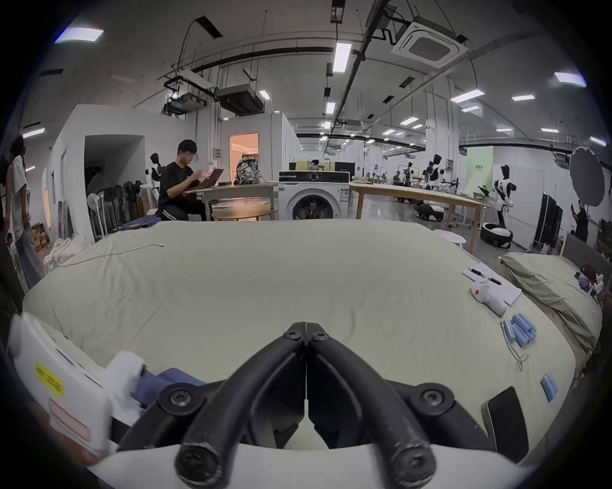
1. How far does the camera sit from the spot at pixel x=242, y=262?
532 millimetres
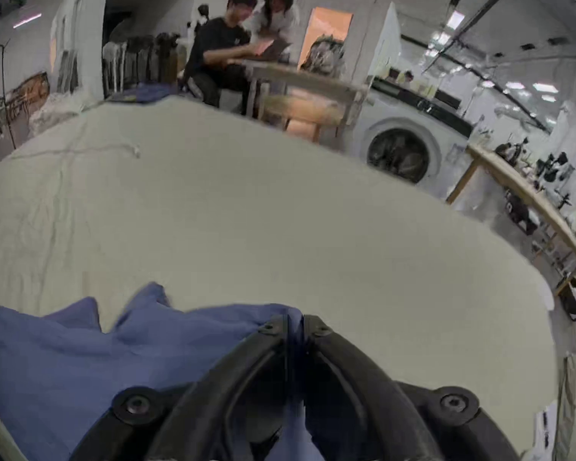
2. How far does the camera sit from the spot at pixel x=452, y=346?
258 millimetres
